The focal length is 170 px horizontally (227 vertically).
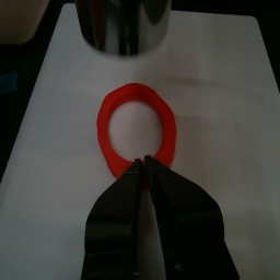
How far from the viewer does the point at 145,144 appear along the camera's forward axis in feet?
0.486

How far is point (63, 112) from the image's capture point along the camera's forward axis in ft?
0.546

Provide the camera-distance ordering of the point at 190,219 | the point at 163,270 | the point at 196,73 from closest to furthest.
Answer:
1. the point at 190,219
2. the point at 163,270
3. the point at 196,73

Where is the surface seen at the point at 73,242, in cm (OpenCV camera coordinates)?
(-5.1, 5.7, 12.8)

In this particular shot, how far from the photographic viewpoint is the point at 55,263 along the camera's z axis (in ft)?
0.405

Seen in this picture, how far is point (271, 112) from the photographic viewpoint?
0.565 feet

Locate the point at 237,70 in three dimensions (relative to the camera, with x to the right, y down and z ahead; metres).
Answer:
(0.109, -0.061, 0.190)

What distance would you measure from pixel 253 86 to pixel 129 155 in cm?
14.7

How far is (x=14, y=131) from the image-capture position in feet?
0.519

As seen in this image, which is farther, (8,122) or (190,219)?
(8,122)

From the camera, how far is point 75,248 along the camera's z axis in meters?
0.127

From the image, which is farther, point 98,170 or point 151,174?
point 98,170

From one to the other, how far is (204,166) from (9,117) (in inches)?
7.37

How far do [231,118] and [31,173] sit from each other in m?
0.188

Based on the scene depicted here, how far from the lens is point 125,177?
0.112 meters

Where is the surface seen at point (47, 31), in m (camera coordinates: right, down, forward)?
(-0.113, -0.101, 0.203)

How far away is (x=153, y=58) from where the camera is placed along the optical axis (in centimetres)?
19.2

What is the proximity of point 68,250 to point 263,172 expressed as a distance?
0.169 metres

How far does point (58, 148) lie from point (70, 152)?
0.012 meters

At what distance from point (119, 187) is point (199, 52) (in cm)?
15.9

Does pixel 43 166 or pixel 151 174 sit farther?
pixel 43 166

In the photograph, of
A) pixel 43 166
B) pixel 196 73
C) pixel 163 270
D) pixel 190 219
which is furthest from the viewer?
pixel 196 73

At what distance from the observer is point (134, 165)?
5.18 inches
